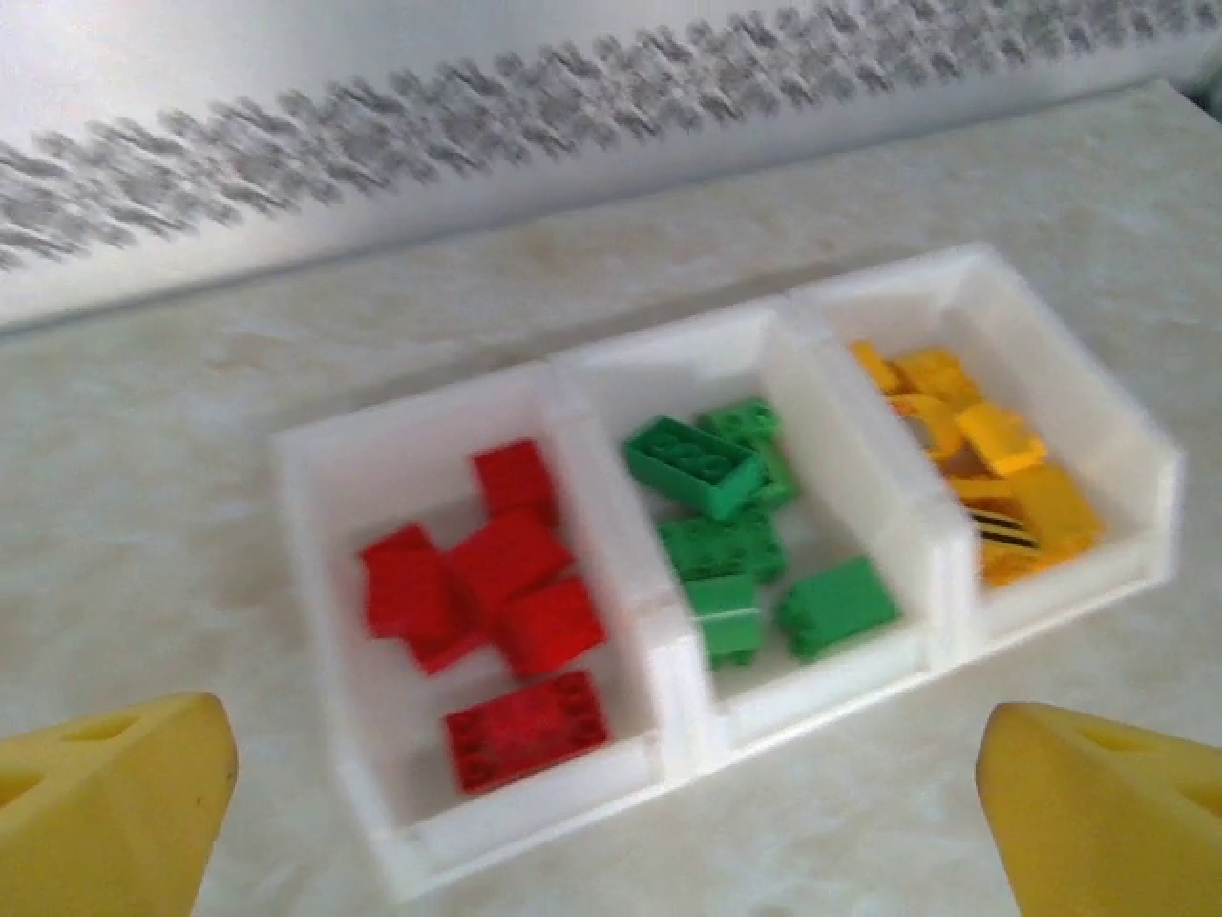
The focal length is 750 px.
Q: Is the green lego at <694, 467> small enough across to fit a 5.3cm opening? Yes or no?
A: yes
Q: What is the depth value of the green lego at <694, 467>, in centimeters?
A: Roughly 35.3cm.
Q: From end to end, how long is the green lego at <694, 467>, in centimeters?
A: It measures roughly 6.6cm.
